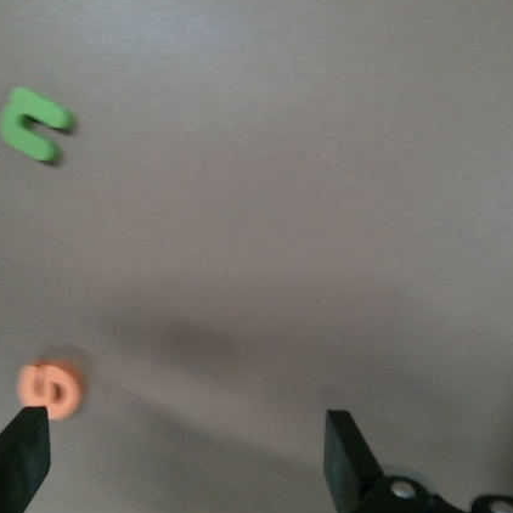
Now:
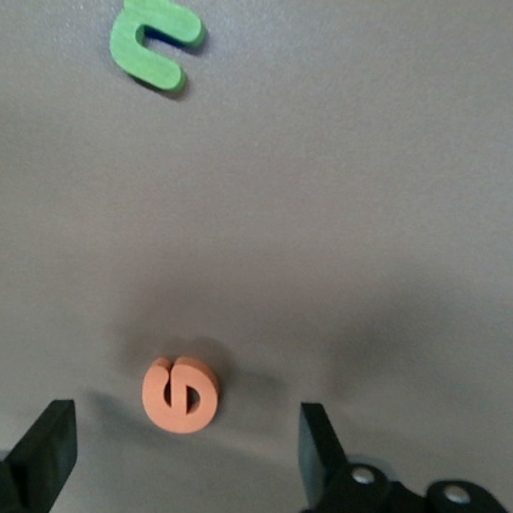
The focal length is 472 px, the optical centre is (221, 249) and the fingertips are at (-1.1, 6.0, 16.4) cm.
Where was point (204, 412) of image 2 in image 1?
[66, 402]
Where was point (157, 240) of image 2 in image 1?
[38, 269]
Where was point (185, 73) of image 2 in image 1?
[58, 148]
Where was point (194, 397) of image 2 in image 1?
[60, 390]
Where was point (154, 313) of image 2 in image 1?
[33, 324]
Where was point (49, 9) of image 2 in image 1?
out of view
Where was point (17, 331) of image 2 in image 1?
out of view
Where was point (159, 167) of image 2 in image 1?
[39, 215]
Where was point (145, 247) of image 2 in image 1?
[29, 274]
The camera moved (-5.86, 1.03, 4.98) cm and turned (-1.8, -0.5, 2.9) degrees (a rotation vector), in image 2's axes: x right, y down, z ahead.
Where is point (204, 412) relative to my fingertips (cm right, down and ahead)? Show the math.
Match in image 1: (66, 402)
Lens distortion: small
With the camera's turn undone = (66, 402) rotated by (1.8, 0.5, -2.9) degrees = (80, 393)
Parallax in x = 80 − 204 = -124 px
Pixels from centre = 80 − 221 = -141 px
Depth = (focal length × move right − pixels from centre × move ahead) ÷ parallax = (472 × (-5.86) − (-141) × 4.98) ÷ (-124) = (-2765.92 − (-702.18)) ÷ (-124) = -2063.74 ÷ (-124) = 16.6 cm
Right of the camera = (x − centre x) × depth ÷ focal length = (204 − 221) × 16.6 ÷ 472 = -0.6 cm
Down from the camera = (y − centre y) × depth ÷ focal length = (412 − 249) × 16.6 ÷ 472 = 5.7 cm
From the fingertips = (right, down, depth) − fingertips = (-0.6, 5.7, 16.6) − (-1.1, 6.0, 16.4) = (0.5, -0.3, 0.2) cm
Between the fingers? yes
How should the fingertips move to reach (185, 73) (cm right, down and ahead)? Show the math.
Match in image 1: (58, 148)
Lens distortion: small
With the camera's turn undone = (58, 148) rotated by (1.8, 0.5, -2.9) degrees = (56, 141)
Parallax in x = 56 − 185 = -129 px
Pixels from centre = 56 − 221 = -165 px
Depth = (focal length × move right − pixels from centre × move ahead) ÷ parallax = (472 × (-5.86) − (-165) × 4.98) ÷ (-129) = (-2765.92 − (-821.7)) ÷ (-129) = -1944.22 ÷ (-129) = 15.1 cm
Right of the camera = (x − centre x) × depth ÷ focal length = (185 − 221) × 15.1 ÷ 472 = -1.2 cm
Down from the camera = (y − centre y) × depth ÷ focal length = (73 − 249) × 15.1 ÷ 472 = -5.6 cm
From the fingertips = (right, down, depth) − fingertips = (-1.2, -5.6, 15.1) − (-1.1, 6.0, 16.4) = (-0.1, -11.6, -1.3) cm
Between the fingers? no
